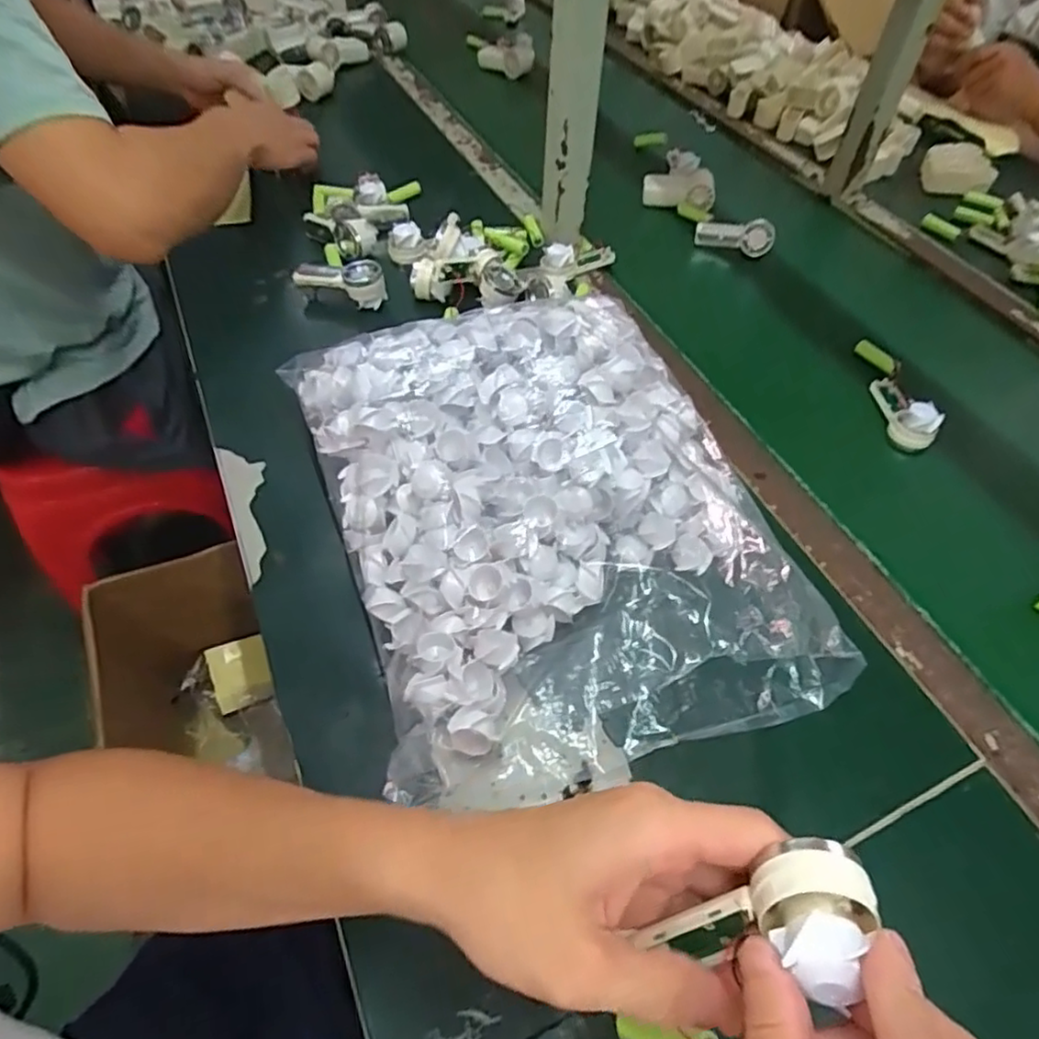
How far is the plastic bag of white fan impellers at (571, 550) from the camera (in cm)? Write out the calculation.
Edge pixels: (503, 307), (621, 783)
Actual size ~ 35.9 cm
Size in pixels = sqrt((621 - 503)**2 + (783 - 307)**2) = 490 px
Focal length ~ 630 px
Distance = focal length * actual size / size in pixels = 630 * 35.9 / 490 = 46.2 cm
